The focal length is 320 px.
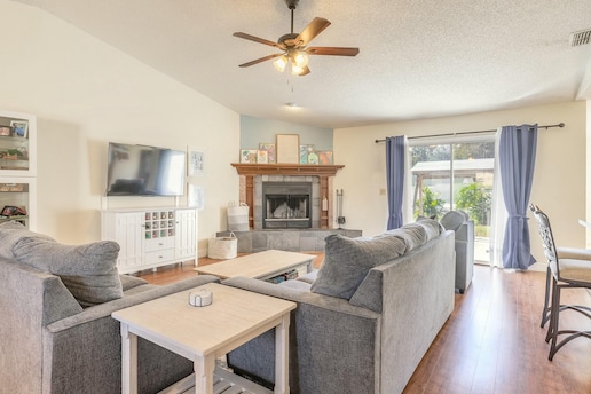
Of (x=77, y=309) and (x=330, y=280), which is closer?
(x=77, y=309)

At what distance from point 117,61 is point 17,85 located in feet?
3.87

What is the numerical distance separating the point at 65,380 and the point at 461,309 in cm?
323

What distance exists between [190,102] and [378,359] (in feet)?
15.1

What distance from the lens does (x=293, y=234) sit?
590cm

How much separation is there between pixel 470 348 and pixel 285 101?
3947mm

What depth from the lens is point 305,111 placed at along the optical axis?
550 centimetres

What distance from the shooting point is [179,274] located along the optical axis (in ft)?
14.0

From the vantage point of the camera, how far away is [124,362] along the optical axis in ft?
4.70

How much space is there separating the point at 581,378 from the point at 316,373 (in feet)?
5.70

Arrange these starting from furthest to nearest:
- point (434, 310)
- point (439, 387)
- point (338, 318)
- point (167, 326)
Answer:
point (434, 310), point (439, 387), point (338, 318), point (167, 326)

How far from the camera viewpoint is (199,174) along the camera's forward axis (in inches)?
205

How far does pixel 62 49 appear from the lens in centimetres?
353

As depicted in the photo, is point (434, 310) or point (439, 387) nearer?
point (439, 387)

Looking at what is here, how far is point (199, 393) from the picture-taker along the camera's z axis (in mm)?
1175

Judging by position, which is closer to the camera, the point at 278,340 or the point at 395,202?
the point at 278,340

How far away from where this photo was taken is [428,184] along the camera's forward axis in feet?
18.9

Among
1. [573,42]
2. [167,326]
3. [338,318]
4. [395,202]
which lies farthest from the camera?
[395,202]

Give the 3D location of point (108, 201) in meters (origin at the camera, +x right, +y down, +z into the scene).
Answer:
(-2.44, 0.05, 4.06)

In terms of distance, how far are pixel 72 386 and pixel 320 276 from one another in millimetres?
1212

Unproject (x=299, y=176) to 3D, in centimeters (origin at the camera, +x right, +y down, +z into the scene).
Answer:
(6, -40, 639)

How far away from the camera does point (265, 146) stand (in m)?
6.10

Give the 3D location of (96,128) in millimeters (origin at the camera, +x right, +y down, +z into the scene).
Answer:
(-2503, -858, 3898)
